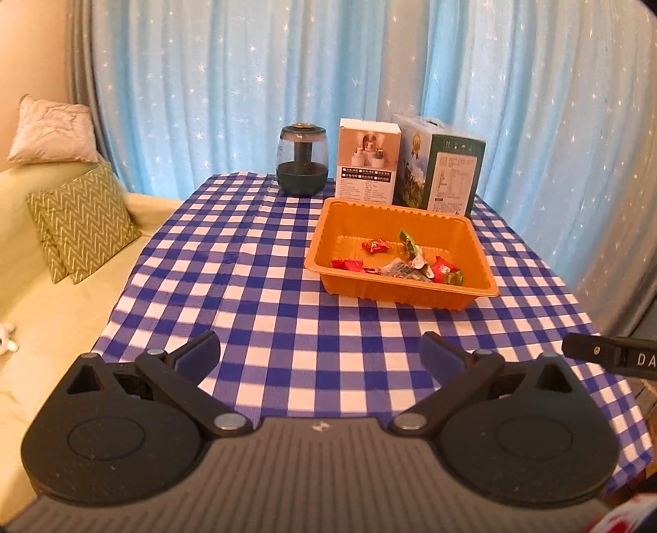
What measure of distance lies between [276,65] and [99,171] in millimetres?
839

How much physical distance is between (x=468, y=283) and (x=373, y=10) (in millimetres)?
835

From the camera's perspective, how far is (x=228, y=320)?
1.290ft

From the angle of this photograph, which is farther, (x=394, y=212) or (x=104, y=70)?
(x=104, y=70)

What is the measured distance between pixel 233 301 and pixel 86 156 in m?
1.136

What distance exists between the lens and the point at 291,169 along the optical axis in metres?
0.703

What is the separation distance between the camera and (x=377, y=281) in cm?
38.2

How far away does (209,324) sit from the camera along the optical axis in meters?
0.384

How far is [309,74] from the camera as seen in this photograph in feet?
2.622

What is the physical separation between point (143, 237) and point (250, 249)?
2.891 feet

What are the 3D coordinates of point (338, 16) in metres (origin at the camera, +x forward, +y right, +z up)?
(0.684, 0.054, 0.707)

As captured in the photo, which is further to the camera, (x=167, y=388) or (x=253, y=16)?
(x=253, y=16)

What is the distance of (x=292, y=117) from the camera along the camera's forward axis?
902 mm

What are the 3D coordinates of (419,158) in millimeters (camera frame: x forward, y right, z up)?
(592, 207, 211)

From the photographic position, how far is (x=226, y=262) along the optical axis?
494 mm

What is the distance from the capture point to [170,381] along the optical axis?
0.073 metres

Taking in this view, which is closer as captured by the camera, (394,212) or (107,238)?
(394,212)
